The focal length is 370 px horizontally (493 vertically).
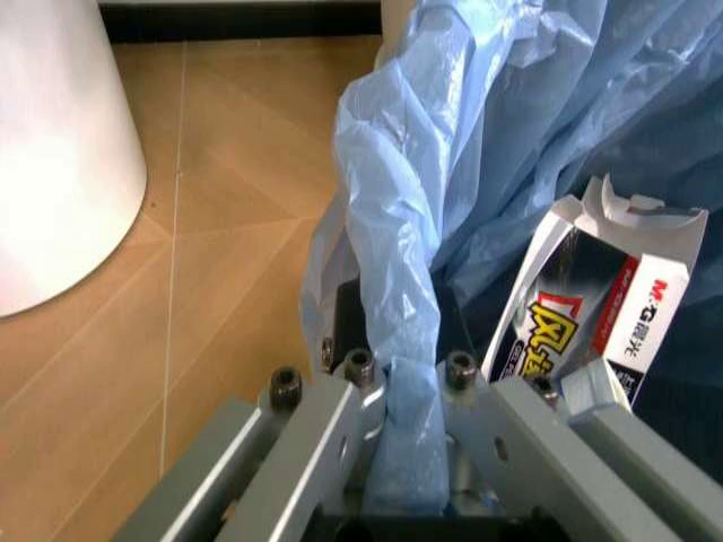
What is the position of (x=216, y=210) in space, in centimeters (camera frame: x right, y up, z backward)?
(-23.4, 7.4, -60.0)

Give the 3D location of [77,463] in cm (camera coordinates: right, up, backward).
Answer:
(-32.1, -16.6, -41.3)

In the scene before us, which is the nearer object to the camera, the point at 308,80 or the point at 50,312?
the point at 50,312

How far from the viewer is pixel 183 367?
47.6 cm

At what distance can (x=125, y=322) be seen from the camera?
0.49 meters

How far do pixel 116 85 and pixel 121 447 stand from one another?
1.195ft

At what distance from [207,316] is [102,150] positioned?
0.21 meters

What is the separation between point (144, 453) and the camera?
1.395 ft

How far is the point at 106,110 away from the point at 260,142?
0.26 m

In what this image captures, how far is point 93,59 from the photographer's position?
0.44 m

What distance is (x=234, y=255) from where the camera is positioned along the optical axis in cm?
56.4

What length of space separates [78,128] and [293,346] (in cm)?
32.7

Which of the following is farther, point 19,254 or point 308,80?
point 308,80

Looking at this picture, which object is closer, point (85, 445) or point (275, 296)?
point (85, 445)

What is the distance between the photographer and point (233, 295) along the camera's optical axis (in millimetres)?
532

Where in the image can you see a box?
(599, 306)

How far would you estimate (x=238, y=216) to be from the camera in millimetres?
601

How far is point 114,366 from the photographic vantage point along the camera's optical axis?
46.7 centimetres
